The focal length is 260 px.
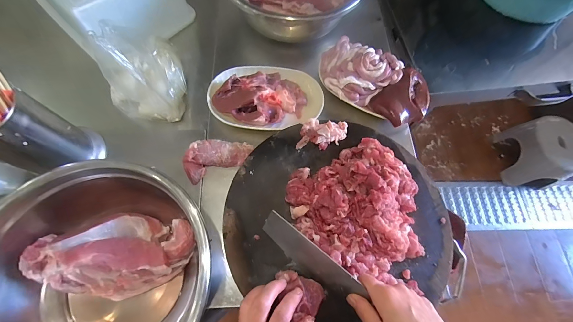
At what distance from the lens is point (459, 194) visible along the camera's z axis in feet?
4.150

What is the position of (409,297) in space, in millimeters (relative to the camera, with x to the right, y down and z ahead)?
(140, 156, 292)

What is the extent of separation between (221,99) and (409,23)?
0.696 meters

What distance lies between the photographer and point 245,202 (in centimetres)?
39.9

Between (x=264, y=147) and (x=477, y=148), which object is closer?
(x=264, y=147)

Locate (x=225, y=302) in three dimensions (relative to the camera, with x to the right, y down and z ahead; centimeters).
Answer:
(-9.2, 21.3, 38.4)

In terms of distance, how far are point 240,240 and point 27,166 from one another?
1.104ft

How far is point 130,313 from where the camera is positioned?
380 millimetres

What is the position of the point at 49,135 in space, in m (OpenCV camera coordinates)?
(-0.349, -0.037, 0.377)

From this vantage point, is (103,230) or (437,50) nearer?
(103,230)

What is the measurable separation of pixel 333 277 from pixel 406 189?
169mm

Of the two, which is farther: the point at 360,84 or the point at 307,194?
the point at 360,84

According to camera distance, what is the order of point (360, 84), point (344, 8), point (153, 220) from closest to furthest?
1. point (153, 220)
2. point (360, 84)
3. point (344, 8)

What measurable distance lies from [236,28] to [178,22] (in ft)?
0.469

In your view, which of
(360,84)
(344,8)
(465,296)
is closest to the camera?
(360,84)

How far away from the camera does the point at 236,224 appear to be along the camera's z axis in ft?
1.273

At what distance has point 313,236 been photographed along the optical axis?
14.35 inches

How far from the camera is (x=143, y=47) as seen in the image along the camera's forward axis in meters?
0.534

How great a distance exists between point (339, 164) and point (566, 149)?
1324mm

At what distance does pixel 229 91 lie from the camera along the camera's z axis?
0.490 meters

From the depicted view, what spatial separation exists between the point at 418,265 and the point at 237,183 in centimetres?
29.9

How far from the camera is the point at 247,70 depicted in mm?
525

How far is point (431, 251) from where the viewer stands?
385 millimetres
